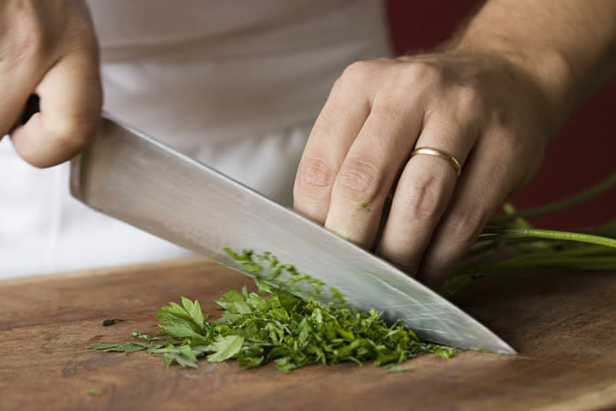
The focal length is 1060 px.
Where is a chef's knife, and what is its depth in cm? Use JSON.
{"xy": [258, 227], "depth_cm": 44.9}
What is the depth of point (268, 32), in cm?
65.5
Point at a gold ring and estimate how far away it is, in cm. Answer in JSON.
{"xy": [439, 154], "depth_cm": 43.0}
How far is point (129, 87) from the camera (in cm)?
62.8
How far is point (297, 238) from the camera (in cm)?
44.1
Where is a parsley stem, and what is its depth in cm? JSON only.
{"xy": [585, 192], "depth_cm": 57.3}
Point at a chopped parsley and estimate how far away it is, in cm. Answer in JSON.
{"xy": [277, 334], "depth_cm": 42.3}
